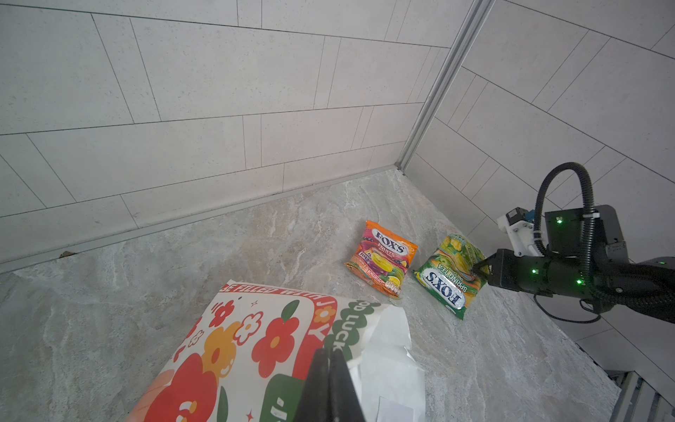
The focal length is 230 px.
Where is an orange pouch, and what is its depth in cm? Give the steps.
Pixel: (380, 260)
Endpoints: (358, 247), (406, 271)
Size in pixels = sqrt((406 - 358)^2 + (271 - 247)^2) = 54 px
Physical size: about 12.1 cm
Distance = focal length * physical size / size in pixels = 230 * 12.1 / 54 = 51.5 cm
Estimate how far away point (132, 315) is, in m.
0.382
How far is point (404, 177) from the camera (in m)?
0.795
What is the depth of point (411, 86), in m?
0.641
